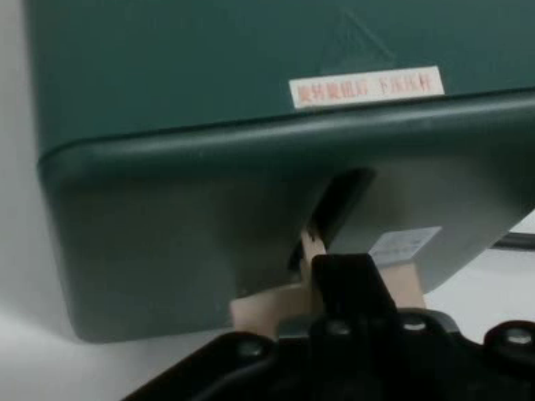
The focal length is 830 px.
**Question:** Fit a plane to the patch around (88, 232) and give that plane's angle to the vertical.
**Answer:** 0°

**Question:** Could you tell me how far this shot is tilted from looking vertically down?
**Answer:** 24°

